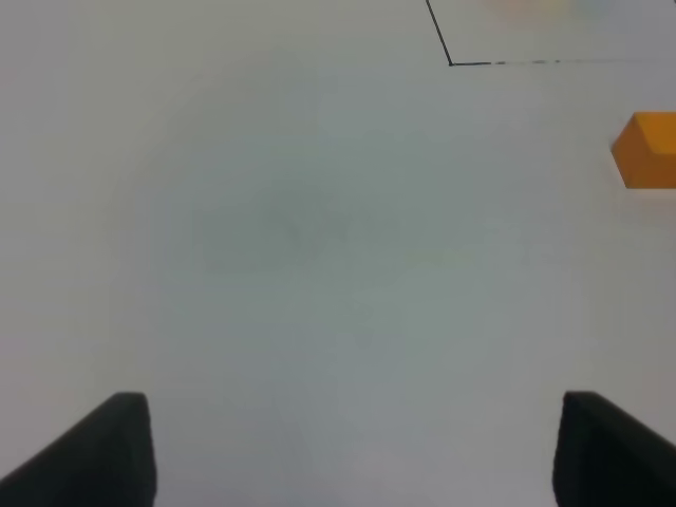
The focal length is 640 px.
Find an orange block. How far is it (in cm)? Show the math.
Location: (644, 150)
Edges: (643, 112), (643, 187)
Apparent size = 187 − 112 = 75 px
Physical size ≈ 5.1 cm
Distance from the camera = focal length × physical size / apparent size = 640 × 5.1 / 75 = 43.5 cm
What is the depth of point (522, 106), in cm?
49.1
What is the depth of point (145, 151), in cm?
43.0
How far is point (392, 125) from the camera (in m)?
0.467
